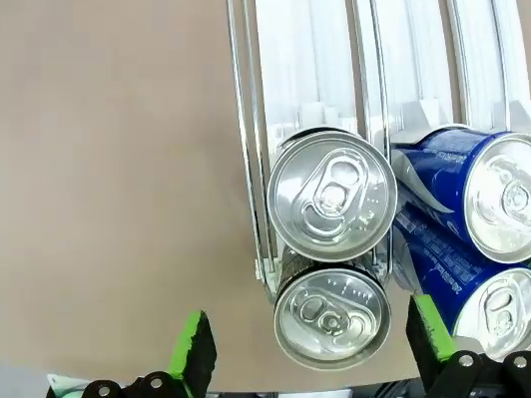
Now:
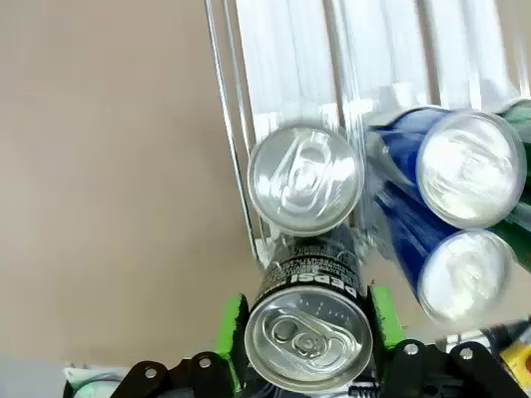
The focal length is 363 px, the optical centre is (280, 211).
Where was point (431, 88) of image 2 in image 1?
[455, 107]
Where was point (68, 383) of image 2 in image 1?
[51, 390]
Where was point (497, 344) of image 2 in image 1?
hidden
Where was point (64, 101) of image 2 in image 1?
[63, 95]
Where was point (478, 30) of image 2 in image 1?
[507, 49]
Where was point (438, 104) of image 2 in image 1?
[467, 124]
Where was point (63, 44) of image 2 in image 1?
[66, 34]
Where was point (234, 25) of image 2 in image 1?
[251, 25]
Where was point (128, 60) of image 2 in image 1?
[134, 55]
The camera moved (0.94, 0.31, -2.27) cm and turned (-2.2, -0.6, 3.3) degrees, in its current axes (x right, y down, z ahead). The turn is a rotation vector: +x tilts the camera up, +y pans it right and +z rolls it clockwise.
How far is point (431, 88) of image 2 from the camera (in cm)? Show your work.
Match in image 1: (455, 107)
Lens distortion: too large to triangulate
Estimated depth: about 25.5 cm
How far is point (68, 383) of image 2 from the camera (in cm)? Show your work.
Match in image 1: (51, 390)
Lens distortion: too large to triangulate
Estimated depth: about 55.1 cm
